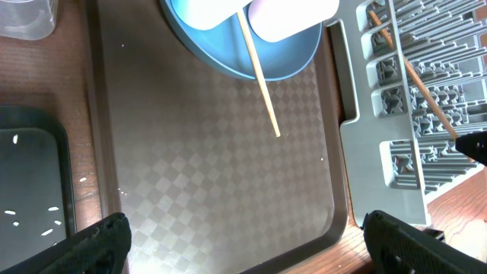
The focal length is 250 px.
<question>side-to-side offset of the black tray near column 36, row 189 from fingertips</question>
<answer>6.2 inches left.</answer>
<question>How far should I advance the hand so its fingertips are level with the black tray near column 36, row 189?</question>
<answer>3.1 inches.</answer>
